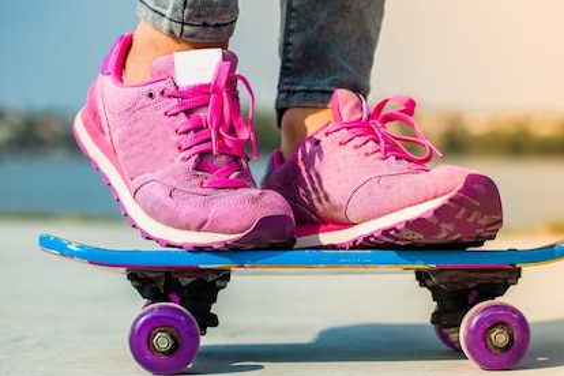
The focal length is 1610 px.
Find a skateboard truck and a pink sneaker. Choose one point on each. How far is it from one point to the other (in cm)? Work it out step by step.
Skateboard truck: at (183, 292), depth ~ 134.3 cm
Pink sneaker: at (382, 185), depth ~ 133.3 cm
Gap across the image ~ 18.8 cm
Depth gap = 134.3 - 133.3 = 1.0 cm
Total distance = sqrt(gap across the image**2 + depth gap**2) = sqrt(18.8**2 + 1.0**2) = 18.8 cm
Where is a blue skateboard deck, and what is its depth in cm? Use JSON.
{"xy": [312, 256], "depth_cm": 130.2}
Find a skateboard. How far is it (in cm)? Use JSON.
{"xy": [431, 269], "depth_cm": 133.1}
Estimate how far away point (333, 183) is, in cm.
136.9
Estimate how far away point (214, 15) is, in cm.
133.0
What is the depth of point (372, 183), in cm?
133.9
